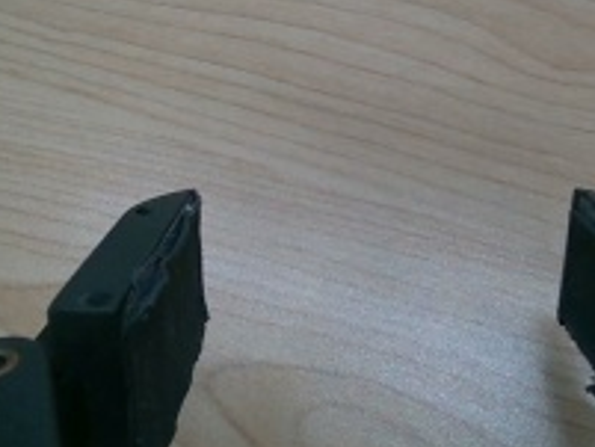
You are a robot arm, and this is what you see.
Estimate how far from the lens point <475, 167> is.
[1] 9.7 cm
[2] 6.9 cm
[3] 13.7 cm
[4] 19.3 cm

[3] 13.7 cm

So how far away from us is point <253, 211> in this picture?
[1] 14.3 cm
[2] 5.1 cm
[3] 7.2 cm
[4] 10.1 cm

[1] 14.3 cm

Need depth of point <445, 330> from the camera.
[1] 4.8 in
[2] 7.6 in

[1] 4.8 in

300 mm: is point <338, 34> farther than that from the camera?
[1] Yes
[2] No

[2] No

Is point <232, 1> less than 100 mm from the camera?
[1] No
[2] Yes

[1] No

